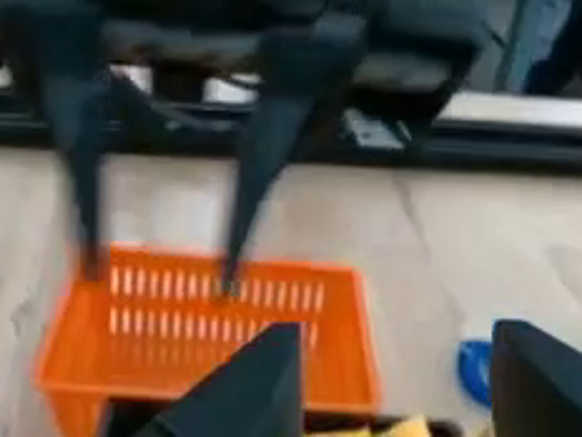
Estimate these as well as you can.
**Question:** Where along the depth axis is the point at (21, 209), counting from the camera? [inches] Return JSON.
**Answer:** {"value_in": 22.3}

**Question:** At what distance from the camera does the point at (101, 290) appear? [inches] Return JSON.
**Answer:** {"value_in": 17.3}

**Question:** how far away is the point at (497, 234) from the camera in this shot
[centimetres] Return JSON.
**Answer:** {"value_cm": 62.1}

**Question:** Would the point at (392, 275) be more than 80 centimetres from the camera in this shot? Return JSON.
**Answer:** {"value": false}

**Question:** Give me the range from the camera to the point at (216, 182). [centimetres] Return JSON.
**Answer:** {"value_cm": 63.5}

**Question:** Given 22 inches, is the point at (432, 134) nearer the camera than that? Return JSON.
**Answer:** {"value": false}

